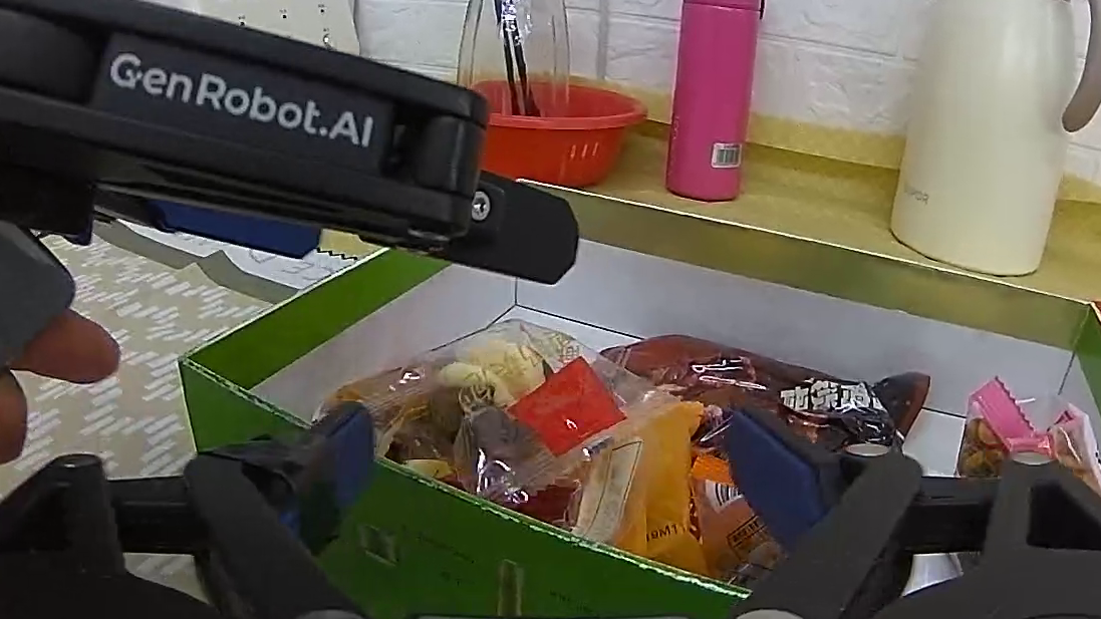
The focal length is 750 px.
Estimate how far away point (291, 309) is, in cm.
23.2
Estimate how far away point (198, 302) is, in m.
0.37
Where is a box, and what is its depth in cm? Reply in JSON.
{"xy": [421, 548], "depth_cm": 16.4}
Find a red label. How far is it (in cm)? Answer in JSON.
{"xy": [571, 407], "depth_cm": 19.2}
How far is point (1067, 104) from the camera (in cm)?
42.3
